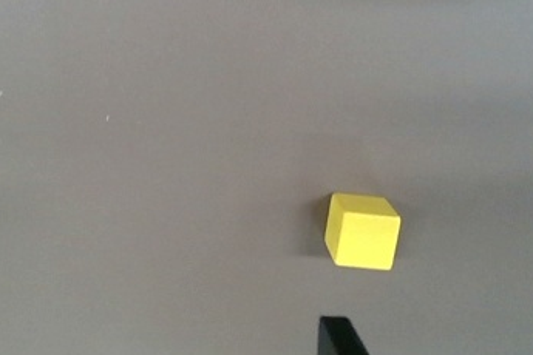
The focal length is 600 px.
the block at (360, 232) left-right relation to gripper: Right
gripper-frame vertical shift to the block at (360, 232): Down by 8.1 centimetres
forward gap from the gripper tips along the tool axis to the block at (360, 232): 33.4 centimetres
